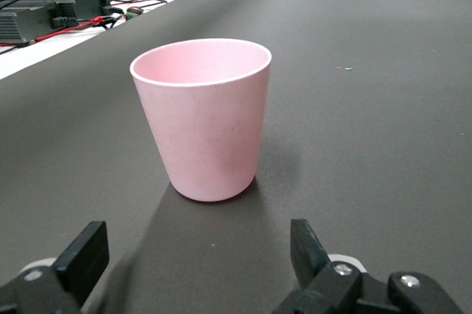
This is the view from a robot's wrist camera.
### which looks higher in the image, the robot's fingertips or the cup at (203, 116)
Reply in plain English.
The cup at (203, 116) is higher in the image.

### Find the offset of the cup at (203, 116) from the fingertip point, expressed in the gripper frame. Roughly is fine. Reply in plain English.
Estimate: 0 centimeters right, 7 centimeters up and 1 centimeter back.

